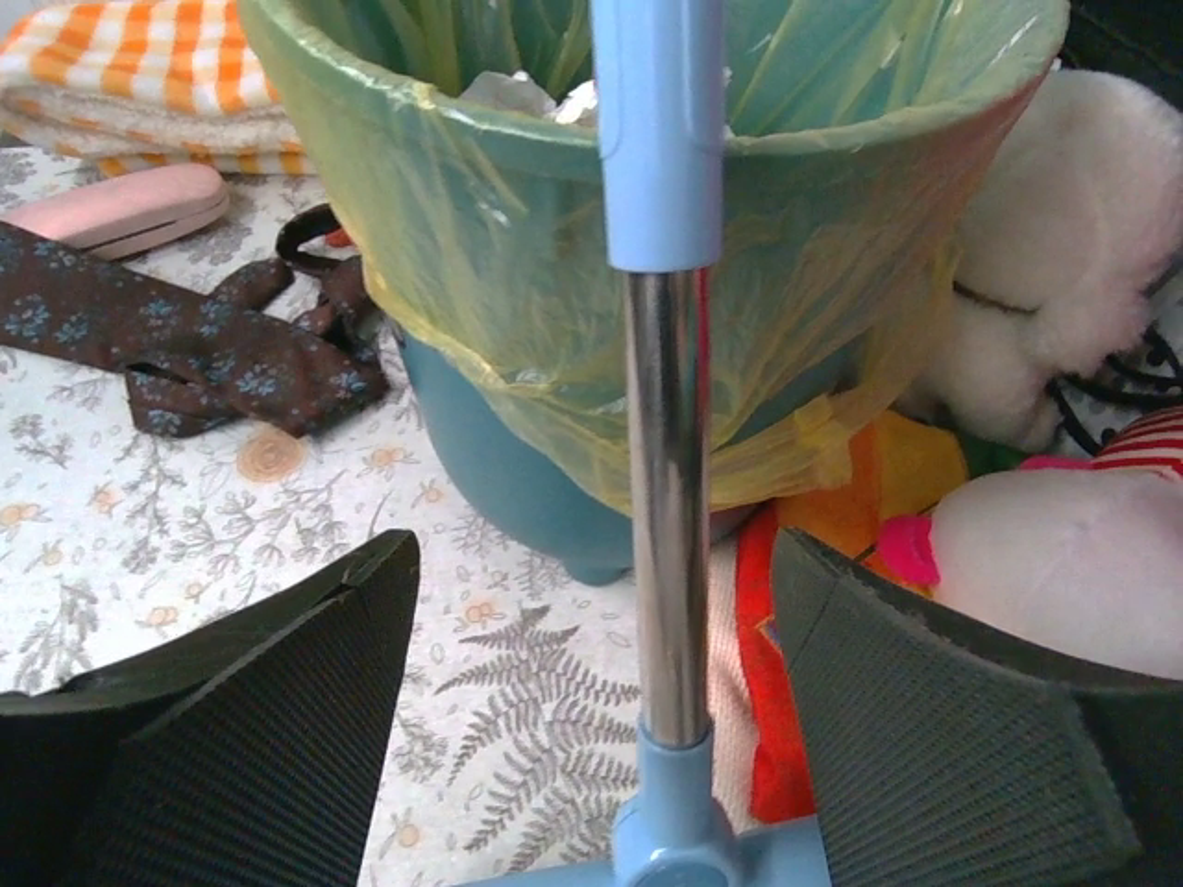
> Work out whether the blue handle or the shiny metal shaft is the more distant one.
The shiny metal shaft is the more distant one.
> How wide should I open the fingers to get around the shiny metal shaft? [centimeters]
The shiny metal shaft: about 1.7 cm.
